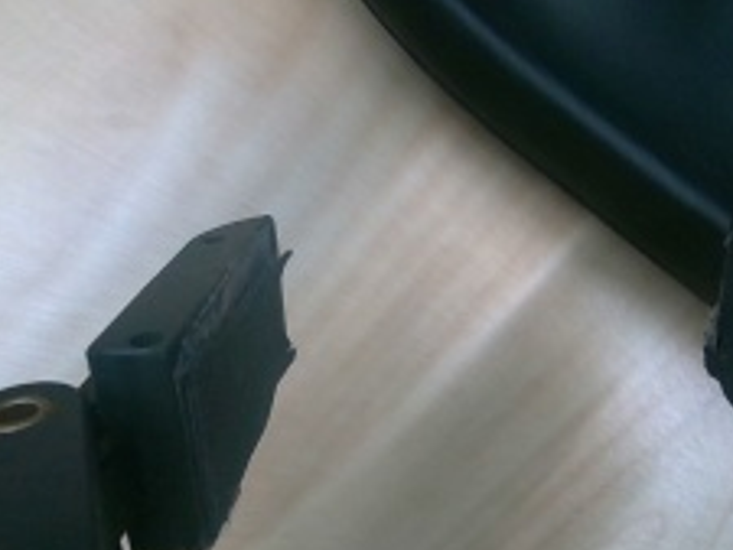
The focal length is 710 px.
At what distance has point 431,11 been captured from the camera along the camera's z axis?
5.14 inches

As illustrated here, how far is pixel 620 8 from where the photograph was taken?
137 millimetres

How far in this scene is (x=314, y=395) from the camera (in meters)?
0.13

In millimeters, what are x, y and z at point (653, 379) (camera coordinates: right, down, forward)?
(53, 19, 126)

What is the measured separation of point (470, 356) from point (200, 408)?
0.06m

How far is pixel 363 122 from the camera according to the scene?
0.452 ft

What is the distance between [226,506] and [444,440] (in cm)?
5.2

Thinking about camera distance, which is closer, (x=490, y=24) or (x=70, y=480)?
(x=70, y=480)

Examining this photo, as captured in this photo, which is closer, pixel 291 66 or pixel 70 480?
pixel 70 480

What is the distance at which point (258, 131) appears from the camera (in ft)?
0.45

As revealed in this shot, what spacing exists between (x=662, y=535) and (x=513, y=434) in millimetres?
33

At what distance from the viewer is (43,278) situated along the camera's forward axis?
13.6 cm

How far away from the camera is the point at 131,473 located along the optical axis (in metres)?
0.08

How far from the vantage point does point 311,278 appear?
13.3cm

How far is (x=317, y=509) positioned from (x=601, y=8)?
11.0 cm

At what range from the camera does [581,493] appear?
0.12 meters

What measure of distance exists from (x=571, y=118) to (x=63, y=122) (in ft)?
0.31

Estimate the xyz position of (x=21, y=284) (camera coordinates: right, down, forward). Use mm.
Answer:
(-61, 2, 136)

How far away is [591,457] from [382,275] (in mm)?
51

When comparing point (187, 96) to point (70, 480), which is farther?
point (187, 96)

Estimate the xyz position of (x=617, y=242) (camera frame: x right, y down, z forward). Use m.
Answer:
(0.048, -0.006, 0.131)
